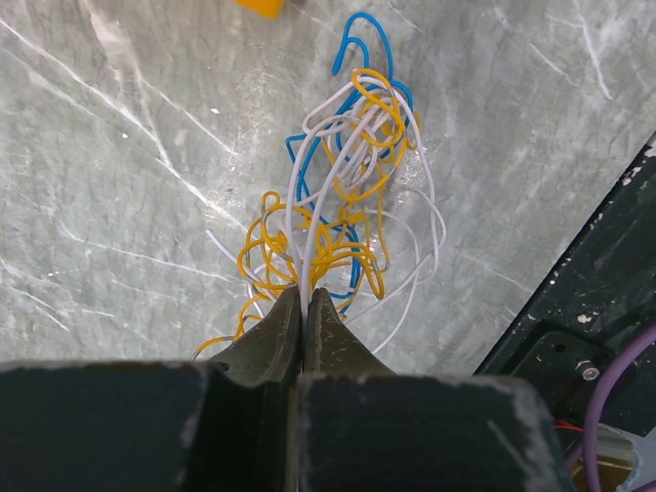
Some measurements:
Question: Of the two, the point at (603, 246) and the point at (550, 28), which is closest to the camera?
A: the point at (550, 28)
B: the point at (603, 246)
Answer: A

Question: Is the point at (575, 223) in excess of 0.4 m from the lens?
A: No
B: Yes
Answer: A

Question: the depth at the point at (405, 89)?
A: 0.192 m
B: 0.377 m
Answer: A

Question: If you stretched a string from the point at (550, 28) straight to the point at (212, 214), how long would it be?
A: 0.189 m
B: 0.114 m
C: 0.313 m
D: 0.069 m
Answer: A

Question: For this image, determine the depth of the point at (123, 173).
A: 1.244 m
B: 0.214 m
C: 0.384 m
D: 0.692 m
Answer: B

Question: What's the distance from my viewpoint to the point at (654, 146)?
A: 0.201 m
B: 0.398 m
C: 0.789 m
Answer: A

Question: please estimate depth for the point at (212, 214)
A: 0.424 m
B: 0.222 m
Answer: B

